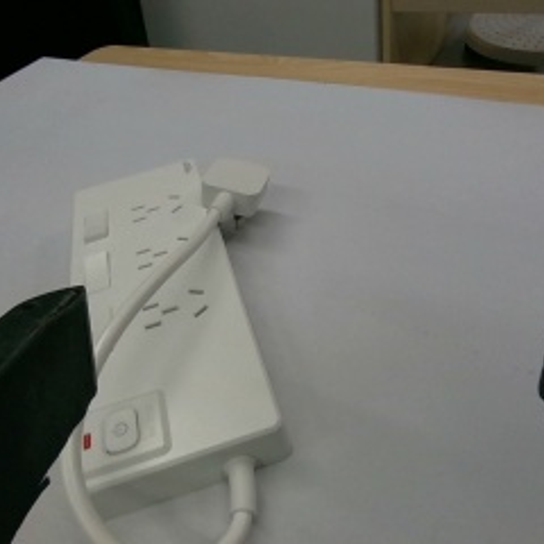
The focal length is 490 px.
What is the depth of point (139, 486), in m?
0.183
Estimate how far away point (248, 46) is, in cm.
157.6
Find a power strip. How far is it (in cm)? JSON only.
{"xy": [182, 411], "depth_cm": 19.4}
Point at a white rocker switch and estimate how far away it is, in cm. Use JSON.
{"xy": [121, 427], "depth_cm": 19.2}
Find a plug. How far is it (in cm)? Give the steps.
Position in the image: (236, 175)
Opposite edges: (203, 186), (260, 197)
Apparent span = sqrt((260 - 203)^2 + (197 - 186)^2) = 58 px
True span ≈ 3.3 cm
Distance from the camera = focal length * true span / apparent span = 490 * 3.3 / 58 = 27.9 cm
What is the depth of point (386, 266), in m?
0.270
